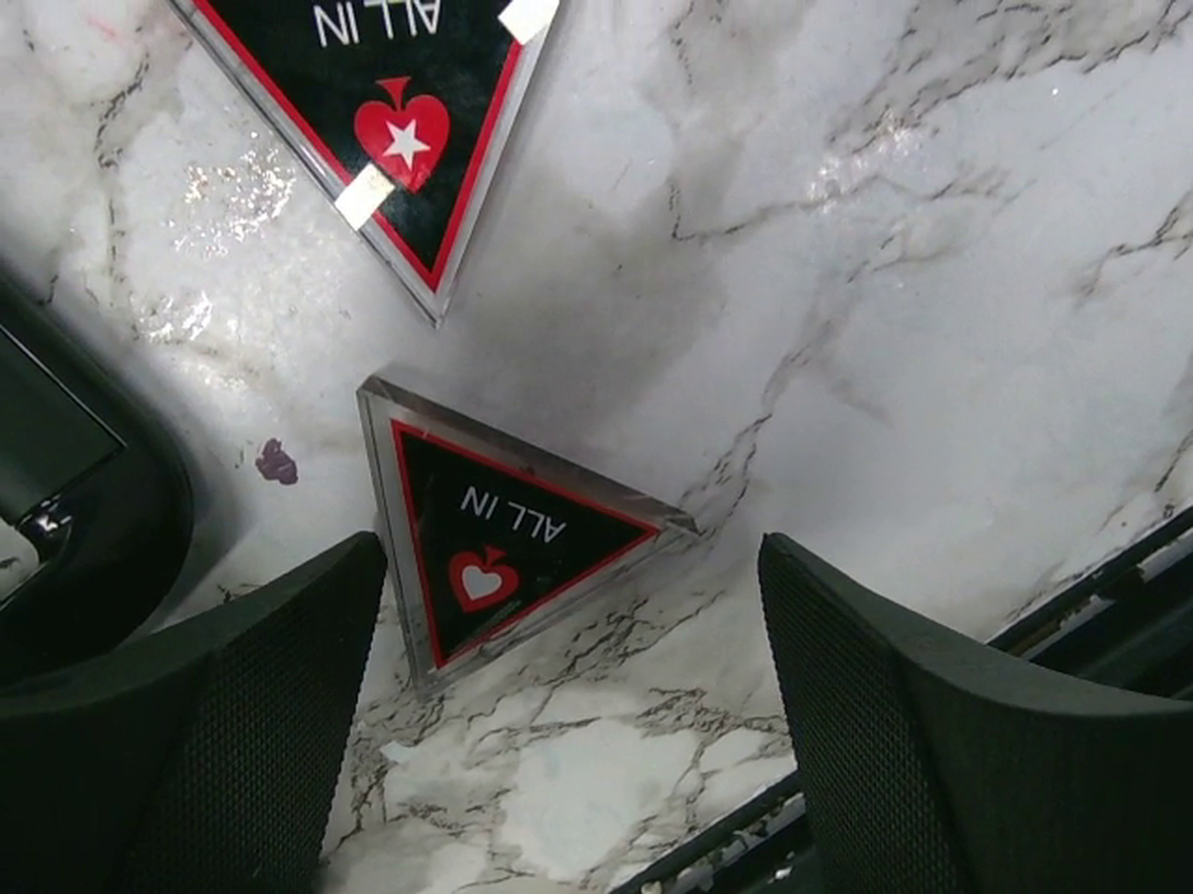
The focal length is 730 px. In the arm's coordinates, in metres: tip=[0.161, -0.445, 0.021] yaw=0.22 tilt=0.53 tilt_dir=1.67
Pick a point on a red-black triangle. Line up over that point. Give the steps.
Red-black triangle: pixel (504, 539)
Where the gripper would land: (569, 548)
Offset right in the image ≈ -0.013 m
Offset up in the image ≈ 0.003 m
Image right, in the arm's axes = (cos(yaw), sin(yaw)) = (cos(0.22), sin(0.22)) = (0.976, 0.218)
Image up, in the arm's axes = (-sin(yaw), cos(yaw)) = (-0.218, 0.976)
Move = offset right × image right + offset up × image up = -0.013 × (0.976, 0.218) + 0.003 × (-0.218, 0.976) = (-0.013, 0.000) m
New position = tip + move = (0.161, -0.445) + (-0.013, 0.000) = (0.148, -0.445) m
Distance to move = √((-0.013)² + 0.000²) = 0.013 m
Lined up to begin with (within 0.02 m)? 0.013 < 0.02, so yes
